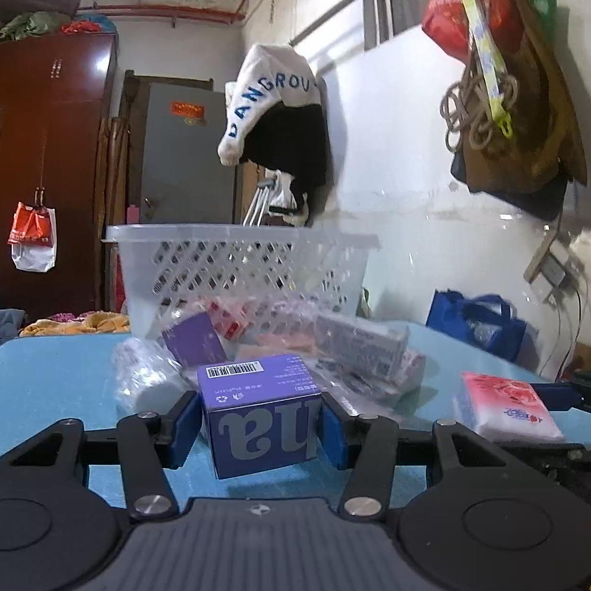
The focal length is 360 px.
true width of the purple box at (260,405) ... 0.044 metres.
dist the purple box at (260,405) to the white basket at (173,265) ... 0.211 metres.
